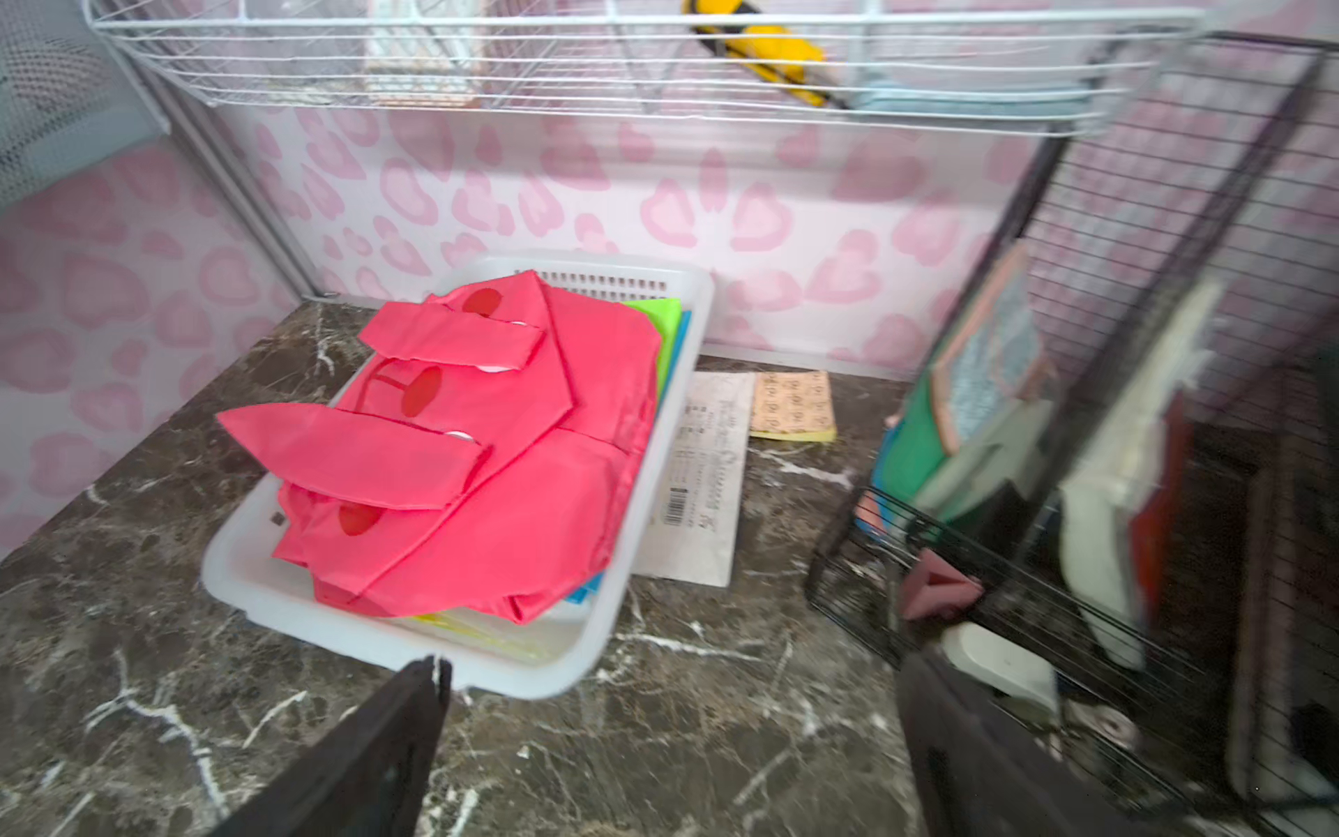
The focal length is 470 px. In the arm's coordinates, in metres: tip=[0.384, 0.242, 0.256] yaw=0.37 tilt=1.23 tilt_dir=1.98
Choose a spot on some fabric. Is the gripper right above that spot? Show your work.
Fabric: at (499, 550)
Where the gripper would land: (708, 824)
Offset right in the picture ~ -0.111 m
Offset up in the picture ~ 0.106 m
Picture right, in the arm's axes = (cos(yaw), sin(yaw)) = (cos(0.37), sin(0.37)) = (0.932, 0.362)
Picture up, in the arm's axes = (-sin(yaw), cos(yaw)) = (-0.362, 0.932)
Move = offset right * picture right + offset up * picture up = -0.111 * (0.932, 0.362) + 0.106 * (-0.362, 0.932) = (-0.142, 0.059) m
New position = tip + move = (0.384, 0.242) + (-0.142, 0.059) = (0.242, 0.301) m
Length of the move = sqrt((-0.142)**2 + 0.059**2) = 0.154 m
Lined up (within 0.02 m)? 0.154 >= 0.02, so no
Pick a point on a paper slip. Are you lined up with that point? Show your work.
Paper slip: at (685, 550)
Where the gripper would land: (708, 824)
Offset right in the picture ~ -0.009 m
Offset up in the picture ~ 0.155 m
Picture right, in the arm's axes = (cos(yaw), sin(yaw)) = (cos(0.37), sin(0.37)) = (0.932, 0.362)
Picture up, in the arm's axes = (-sin(yaw), cos(yaw)) = (-0.362, 0.932)
Move = offset right * picture right + offset up * picture up = -0.009 * (0.932, 0.362) + 0.155 * (-0.362, 0.932) = (-0.064, 0.141) m
New position = tip + move = (0.384, 0.242) + (-0.064, 0.141) = (0.320, 0.383) m
Length of the move = sqrt((-0.064)**2 + 0.141**2) = 0.155 m
Lined up (within 0.02 m)? 0.155 >= 0.02, so no
